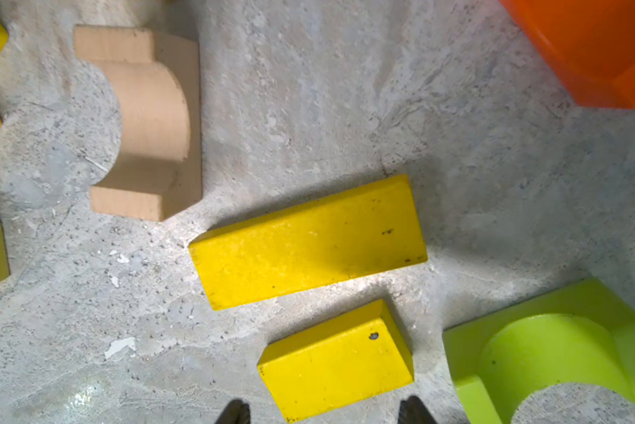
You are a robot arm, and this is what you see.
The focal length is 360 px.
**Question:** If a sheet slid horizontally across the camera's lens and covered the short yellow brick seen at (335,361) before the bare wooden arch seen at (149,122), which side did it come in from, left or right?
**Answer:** right

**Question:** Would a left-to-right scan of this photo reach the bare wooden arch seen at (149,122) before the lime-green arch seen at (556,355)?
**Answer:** yes

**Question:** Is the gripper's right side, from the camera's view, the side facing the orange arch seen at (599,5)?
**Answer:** yes

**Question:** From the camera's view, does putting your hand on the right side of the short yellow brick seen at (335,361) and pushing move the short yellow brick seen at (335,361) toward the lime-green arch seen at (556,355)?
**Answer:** no

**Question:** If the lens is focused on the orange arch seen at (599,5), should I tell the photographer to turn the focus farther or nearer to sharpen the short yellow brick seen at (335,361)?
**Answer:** farther

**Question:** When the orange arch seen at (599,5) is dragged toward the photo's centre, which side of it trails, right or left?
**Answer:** right

